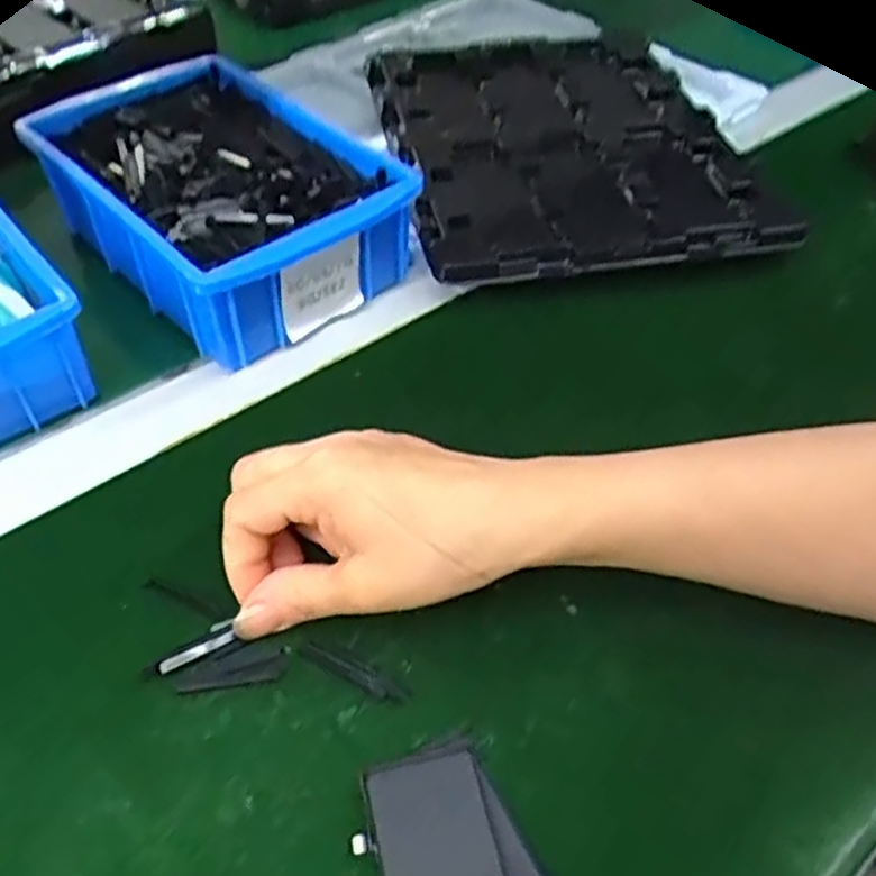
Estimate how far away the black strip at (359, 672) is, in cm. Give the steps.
Edge pixels: (303, 643), (404, 700)
Real size ≈ 4.3 cm
Apparent size = √((404 − 303)² + (700 − 643)²) = 116 px
Focal length ≈ 820 px
Depth = focal length × real size ÷ apparent size = 820 × 4.3 ÷ 116 = 30.4 cm
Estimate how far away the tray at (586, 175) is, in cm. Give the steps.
Edge pixels: (422, 249), (805, 218)
Real size ≈ 26.1 cm
Apparent size = √((805 − 422)² + (249 − 218)²) = 384 px
Depth = focal length × real size ÷ apparent size = 820 × 26.1 ÷ 384 = 55.7 cm
